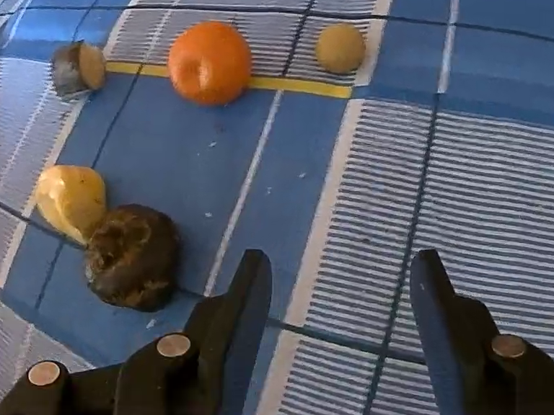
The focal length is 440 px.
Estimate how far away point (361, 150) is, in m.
0.193
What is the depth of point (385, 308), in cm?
16.0
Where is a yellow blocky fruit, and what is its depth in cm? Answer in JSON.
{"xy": [339, 47], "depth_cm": 20.4}
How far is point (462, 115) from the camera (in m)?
0.191
